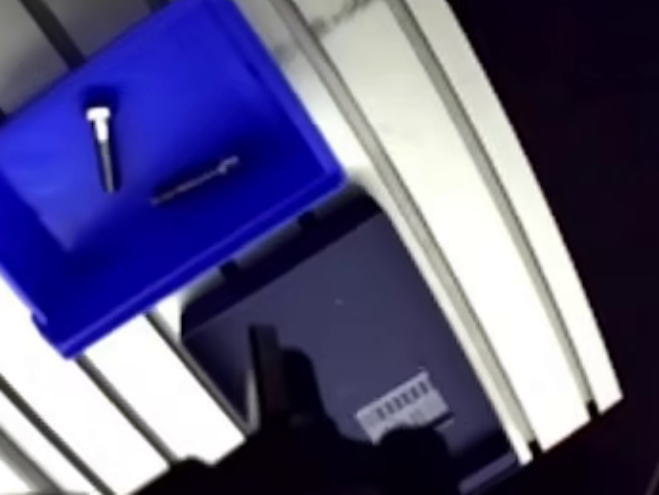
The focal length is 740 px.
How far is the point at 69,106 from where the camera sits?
0.338 meters

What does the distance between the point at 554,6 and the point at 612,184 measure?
406 mm

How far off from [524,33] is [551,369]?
1.006 m

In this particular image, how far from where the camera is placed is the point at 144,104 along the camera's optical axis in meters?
0.347

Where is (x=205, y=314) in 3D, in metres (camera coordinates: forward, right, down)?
(0.379, -0.065, 0.035)

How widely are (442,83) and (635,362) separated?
1564mm

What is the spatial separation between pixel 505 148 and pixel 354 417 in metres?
0.183

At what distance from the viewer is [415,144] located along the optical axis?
0.389m

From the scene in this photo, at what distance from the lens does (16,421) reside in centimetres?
40.1

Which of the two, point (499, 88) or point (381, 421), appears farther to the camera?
point (499, 88)

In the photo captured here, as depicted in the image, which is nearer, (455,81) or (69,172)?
(69,172)

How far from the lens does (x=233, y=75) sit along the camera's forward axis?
1.152 ft

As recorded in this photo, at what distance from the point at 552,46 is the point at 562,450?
101.3cm

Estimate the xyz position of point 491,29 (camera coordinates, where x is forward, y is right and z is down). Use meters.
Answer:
(1.304, 0.312, -0.401)

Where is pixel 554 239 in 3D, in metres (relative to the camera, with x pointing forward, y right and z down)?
(0.432, 0.138, -0.005)

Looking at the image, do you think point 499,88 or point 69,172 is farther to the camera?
point 499,88

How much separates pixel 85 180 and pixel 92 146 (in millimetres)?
19

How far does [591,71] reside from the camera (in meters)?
1.385

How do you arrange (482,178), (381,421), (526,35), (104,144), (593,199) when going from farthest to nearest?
(593,199)
(526,35)
(381,421)
(482,178)
(104,144)

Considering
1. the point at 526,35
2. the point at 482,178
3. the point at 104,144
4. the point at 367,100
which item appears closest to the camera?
the point at 104,144

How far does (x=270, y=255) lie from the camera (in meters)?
0.392

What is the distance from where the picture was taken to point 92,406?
0.407 meters

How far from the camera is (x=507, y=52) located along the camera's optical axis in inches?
52.26
